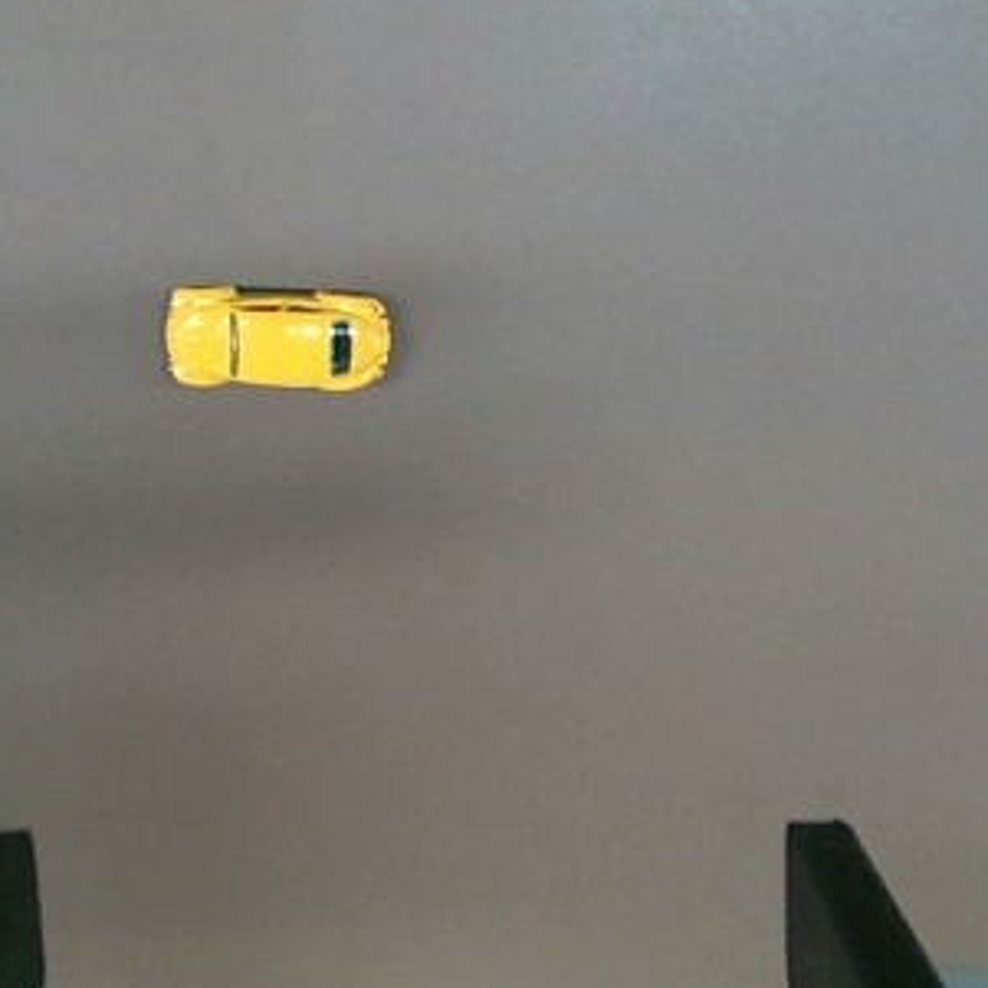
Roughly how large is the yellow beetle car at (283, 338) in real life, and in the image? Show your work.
Real size: about 10.3 cm
Opposite edges: (165, 333), (388, 343)
Size in pixels = sqrt((388 - 165)^2 + (343 - 333)^2) = 223 px
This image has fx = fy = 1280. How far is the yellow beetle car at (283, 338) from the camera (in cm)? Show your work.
Depth = focal length * real size / size in pixels = 1280 * 10.3 / 223 = 59.1 cm
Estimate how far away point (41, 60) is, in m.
0.59
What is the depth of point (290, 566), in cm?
64.5
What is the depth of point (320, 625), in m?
0.65
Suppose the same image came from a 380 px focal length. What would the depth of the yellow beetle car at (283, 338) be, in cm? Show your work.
Depth = focal length * real size / size in pixels = 380 * 10.3 / 223 = 17.6 cm
